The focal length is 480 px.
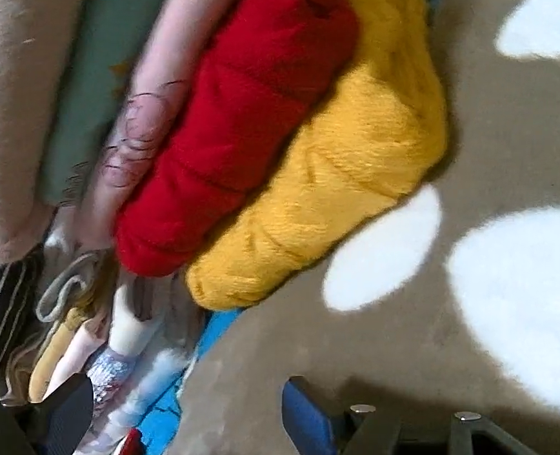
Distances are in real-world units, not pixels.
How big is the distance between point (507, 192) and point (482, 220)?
11mm

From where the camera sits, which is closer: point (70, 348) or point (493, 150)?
point (493, 150)

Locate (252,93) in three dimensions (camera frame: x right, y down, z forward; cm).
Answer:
(-0.8, -4.3, 15.0)

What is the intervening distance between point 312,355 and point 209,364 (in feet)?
0.36

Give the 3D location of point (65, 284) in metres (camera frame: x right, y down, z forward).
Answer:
(-0.140, 0.037, 0.292)

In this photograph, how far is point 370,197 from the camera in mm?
167

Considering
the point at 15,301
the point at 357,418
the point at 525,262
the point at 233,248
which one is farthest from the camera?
the point at 15,301

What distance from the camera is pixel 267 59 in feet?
0.47

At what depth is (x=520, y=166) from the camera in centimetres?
12.7

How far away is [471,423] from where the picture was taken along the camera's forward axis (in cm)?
8.4

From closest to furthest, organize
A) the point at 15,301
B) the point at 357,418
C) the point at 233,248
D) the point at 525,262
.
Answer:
the point at 357,418 < the point at 525,262 < the point at 233,248 < the point at 15,301

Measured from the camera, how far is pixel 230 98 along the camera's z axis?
15.2 cm

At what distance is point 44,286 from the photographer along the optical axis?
0.30m

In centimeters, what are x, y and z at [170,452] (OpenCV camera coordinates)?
(-6.2, 13.4, 25.8)

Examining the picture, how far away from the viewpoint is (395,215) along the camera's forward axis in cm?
17.3

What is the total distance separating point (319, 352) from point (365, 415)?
0.09 meters

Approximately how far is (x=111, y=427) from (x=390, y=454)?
0.33 m

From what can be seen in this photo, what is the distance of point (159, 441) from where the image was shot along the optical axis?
0.28m

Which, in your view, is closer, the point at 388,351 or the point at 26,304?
the point at 388,351

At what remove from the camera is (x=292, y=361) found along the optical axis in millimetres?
192

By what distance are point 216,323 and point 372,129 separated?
0.619 feet

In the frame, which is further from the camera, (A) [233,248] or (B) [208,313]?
(B) [208,313]

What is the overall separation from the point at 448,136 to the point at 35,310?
28.4 cm
